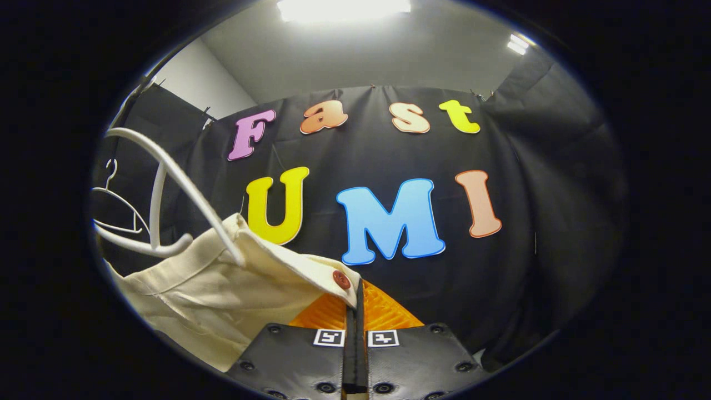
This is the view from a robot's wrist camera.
How much distance lies between the spot at (314, 210) and the spot at (433, 228), point to point in metres?
0.410 m
How much distance lies between the spot at (476, 178) and the spot at (460, 178), point to point in metres?
0.075 m
How much distance lies between the spot at (314, 321) and the spot at (304, 323), point to point in metres?
0.006 m
